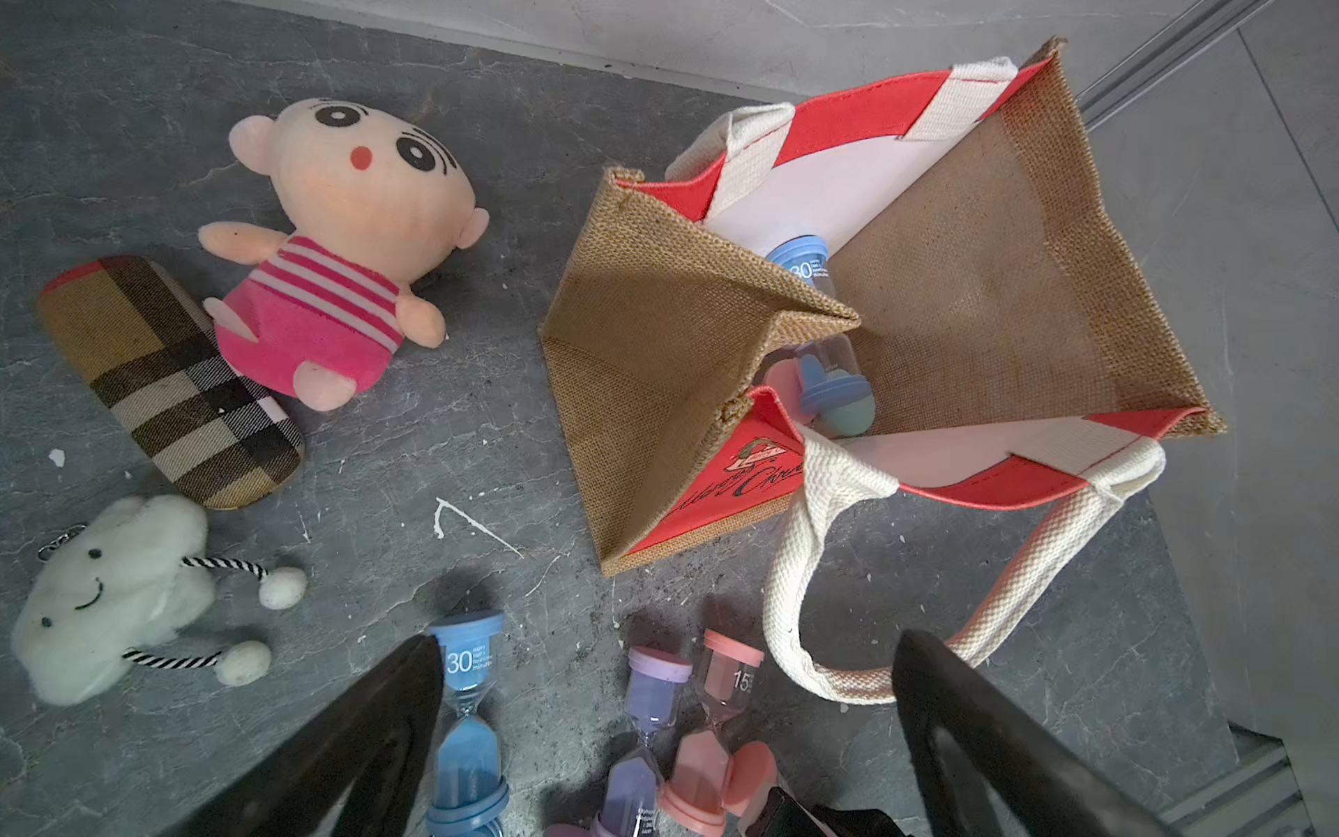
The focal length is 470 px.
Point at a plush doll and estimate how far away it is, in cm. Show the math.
Position in the image: (348, 217)
Endpoints: (280, 393), (384, 111)
Span in the image = sqrt((384 - 280)^2 + (393 - 111)^2) = 301 px
True span: about 17.1 cm
Depth = focal length * true span / span in the image = 470 * 17.1 / 301 = 26.7 cm
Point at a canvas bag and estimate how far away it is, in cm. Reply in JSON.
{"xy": [979, 289], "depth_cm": 27.6}
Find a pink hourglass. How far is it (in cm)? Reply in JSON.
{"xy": [753, 771], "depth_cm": 30.6}
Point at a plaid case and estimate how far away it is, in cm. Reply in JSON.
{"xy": [174, 383], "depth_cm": 26.3}
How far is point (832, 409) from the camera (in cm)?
30.3
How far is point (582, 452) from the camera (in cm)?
33.9
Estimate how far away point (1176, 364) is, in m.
0.20
